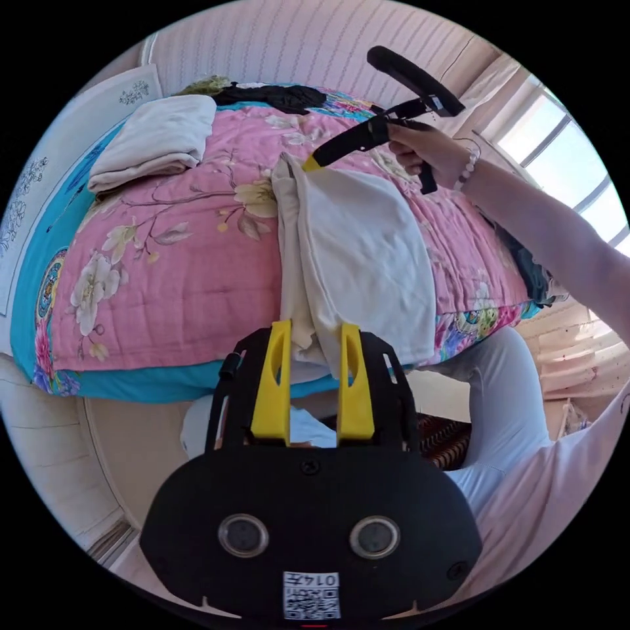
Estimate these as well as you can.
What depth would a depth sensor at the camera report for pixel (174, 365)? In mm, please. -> ~160 millimetres
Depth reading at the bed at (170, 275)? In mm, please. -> ~163 millimetres
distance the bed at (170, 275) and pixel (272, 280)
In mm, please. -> ~118 millimetres
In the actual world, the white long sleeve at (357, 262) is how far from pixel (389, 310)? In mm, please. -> ~66 millimetres
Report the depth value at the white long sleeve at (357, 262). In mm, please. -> ~204 millimetres
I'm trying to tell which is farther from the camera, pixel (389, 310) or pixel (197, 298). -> Pixel (389, 310)
